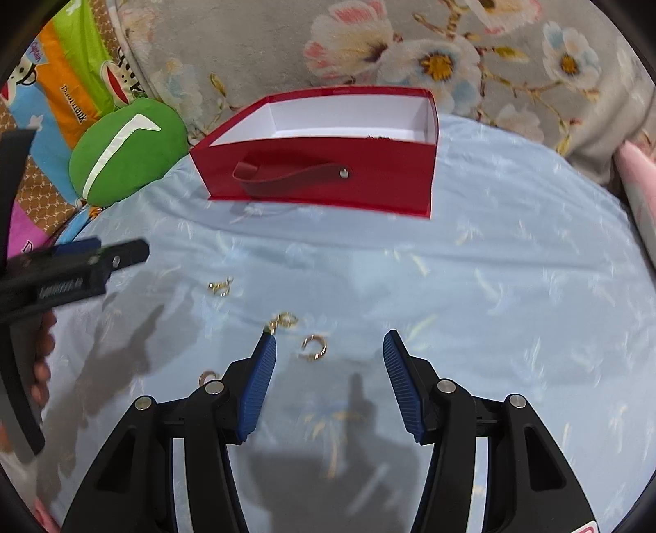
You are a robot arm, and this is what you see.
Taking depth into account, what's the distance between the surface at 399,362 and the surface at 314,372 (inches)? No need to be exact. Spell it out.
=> three inches
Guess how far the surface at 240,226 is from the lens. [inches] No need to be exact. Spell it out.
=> twelve inches
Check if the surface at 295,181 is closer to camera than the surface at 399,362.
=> no
